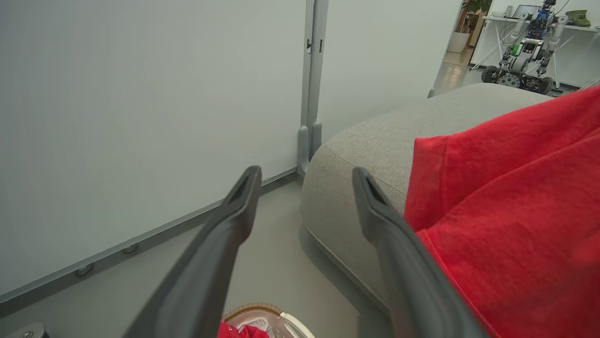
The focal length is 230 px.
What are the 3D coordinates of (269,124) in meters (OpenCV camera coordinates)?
(-0.092, -0.106, 0.674)

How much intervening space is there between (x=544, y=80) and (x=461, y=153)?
3.26 meters

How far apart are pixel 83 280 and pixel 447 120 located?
0.95 metres

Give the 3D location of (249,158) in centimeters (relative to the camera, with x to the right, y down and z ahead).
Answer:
(-15.3, -0.3, 68.2)

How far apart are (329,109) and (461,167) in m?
0.66

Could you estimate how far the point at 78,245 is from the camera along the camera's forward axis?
1.538 feet

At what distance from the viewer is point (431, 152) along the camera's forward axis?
21.0 centimetres

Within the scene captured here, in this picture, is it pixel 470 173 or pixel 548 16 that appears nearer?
pixel 470 173

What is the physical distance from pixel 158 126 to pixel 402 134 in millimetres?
511

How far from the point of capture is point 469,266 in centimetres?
16.2

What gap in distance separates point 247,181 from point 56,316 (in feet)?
2.28

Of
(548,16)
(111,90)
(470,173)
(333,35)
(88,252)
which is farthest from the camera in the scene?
(548,16)

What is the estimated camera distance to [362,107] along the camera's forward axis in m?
0.95

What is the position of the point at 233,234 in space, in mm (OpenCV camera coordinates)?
(-22, 24, 75)

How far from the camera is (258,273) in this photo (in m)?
0.57

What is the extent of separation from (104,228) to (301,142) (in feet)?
1.88

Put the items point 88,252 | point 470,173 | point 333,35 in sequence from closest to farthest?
point 470,173
point 88,252
point 333,35

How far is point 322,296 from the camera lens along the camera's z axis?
20.82 inches

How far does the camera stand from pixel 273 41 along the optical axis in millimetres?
567

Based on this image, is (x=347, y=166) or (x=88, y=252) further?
(x=88, y=252)

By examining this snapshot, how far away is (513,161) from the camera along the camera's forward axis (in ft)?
0.54

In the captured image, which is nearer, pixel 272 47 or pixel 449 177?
pixel 449 177

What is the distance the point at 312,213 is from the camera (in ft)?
1.69
